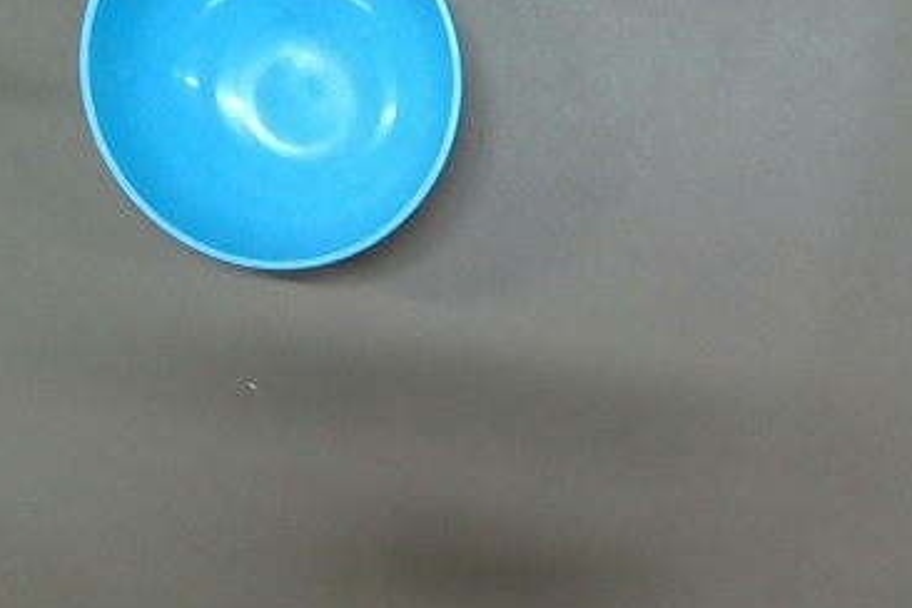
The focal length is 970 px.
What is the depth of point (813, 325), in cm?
41.4
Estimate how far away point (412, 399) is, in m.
0.42
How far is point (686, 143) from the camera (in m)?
0.40
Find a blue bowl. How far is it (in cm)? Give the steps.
Position in the image: (272, 71)
Opposite edges: (80, 72), (459, 72)
Apparent span = 459 - 80 = 379 px
Physical span: about 13.2 cm
Depth = focal length * physical span / apparent span = 970 * 13.2 / 379 = 33.8 cm
